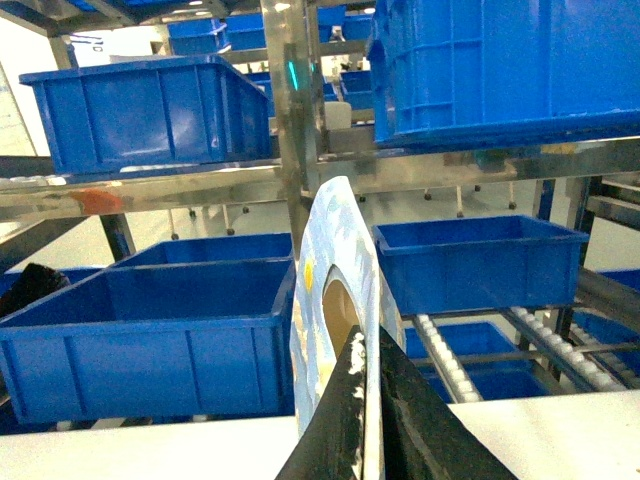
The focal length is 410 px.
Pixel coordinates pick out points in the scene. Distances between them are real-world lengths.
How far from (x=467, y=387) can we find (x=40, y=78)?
88.1cm

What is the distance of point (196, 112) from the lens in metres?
0.695

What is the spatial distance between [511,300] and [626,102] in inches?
25.75

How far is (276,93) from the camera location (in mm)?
407

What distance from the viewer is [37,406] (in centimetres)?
64.2

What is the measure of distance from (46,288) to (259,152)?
709mm

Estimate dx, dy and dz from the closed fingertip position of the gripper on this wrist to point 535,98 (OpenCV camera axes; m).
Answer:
(0.195, -0.168, 0.292)

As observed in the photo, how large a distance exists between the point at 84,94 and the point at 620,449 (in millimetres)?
939

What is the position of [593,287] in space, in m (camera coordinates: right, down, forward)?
(0.649, 0.101, 0.973)

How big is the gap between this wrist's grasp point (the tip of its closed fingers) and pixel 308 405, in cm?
8.2

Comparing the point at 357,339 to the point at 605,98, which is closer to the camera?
the point at 357,339

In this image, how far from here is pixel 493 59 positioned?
1.269ft

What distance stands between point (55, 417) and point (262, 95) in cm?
80.4

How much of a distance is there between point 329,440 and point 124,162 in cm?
77.3

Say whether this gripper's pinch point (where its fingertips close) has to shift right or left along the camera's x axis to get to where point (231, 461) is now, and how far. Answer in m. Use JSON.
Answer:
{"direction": "left", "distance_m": 0.131}

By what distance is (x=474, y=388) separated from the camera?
2.145 ft

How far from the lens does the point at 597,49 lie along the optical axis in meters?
0.383

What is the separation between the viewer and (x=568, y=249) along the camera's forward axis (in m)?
0.929

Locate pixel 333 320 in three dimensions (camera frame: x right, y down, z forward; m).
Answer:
(0.002, 0.026, 0.139)

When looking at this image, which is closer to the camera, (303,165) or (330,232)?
(330,232)

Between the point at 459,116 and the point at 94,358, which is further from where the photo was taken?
the point at 94,358

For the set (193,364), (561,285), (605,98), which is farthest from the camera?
(561,285)

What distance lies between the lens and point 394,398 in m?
0.075

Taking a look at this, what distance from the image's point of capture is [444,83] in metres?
0.394

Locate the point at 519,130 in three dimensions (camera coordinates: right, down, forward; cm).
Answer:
(19.1, -11.6, 39.9)

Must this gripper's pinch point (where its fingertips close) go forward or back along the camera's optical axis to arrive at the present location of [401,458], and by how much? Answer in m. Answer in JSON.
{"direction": "back", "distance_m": 0.028}

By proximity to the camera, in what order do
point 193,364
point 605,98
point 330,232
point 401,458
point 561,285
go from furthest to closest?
point 561,285 > point 193,364 > point 605,98 > point 330,232 > point 401,458
